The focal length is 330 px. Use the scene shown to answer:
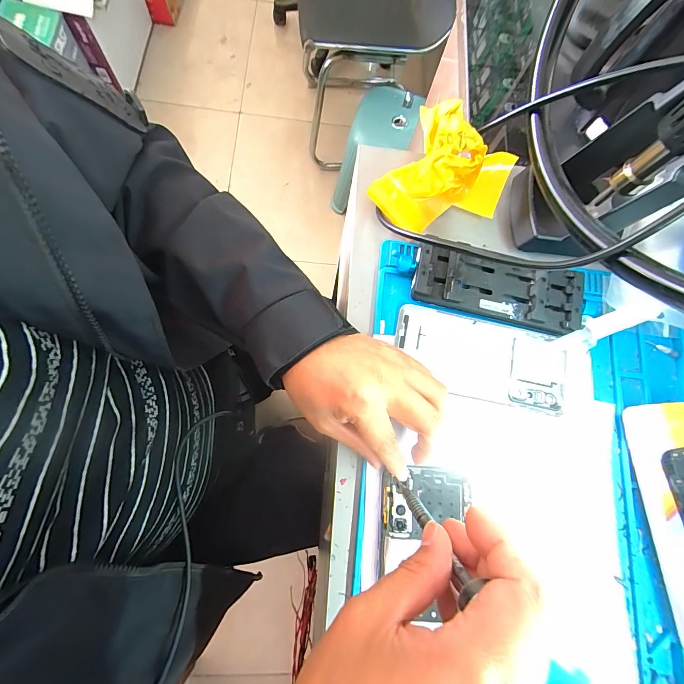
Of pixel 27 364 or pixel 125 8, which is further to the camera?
pixel 125 8

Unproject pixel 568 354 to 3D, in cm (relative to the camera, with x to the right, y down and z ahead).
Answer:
(20.3, 1.1, 29.4)

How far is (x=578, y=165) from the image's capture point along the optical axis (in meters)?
0.310

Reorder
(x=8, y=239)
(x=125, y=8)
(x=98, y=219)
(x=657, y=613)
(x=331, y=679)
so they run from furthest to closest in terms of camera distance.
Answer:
(x=125, y=8) → (x=657, y=613) → (x=98, y=219) → (x=8, y=239) → (x=331, y=679)

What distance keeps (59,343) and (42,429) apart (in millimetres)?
53

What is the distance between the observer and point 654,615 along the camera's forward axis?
260mm

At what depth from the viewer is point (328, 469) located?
0.334 metres

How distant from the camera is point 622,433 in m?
0.291

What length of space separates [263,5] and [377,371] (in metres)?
1.803

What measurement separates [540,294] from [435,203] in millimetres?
130

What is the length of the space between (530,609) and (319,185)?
4.066 feet

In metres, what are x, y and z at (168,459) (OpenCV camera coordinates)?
(-0.164, 0.111, 0.310)

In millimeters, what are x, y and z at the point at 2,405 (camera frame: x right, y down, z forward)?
(-177, 33, 170)

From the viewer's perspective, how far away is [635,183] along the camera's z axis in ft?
0.874

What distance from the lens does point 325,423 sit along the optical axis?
24.0cm

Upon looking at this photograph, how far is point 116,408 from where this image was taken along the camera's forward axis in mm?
268

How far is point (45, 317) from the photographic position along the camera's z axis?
0.592 feet

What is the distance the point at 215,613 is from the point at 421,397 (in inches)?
15.32

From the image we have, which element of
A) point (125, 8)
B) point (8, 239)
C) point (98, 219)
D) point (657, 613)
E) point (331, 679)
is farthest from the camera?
point (125, 8)

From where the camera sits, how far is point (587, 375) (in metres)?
0.294

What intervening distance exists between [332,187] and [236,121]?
45.6cm

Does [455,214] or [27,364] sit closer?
[27,364]

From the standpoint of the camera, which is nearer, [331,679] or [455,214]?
[331,679]
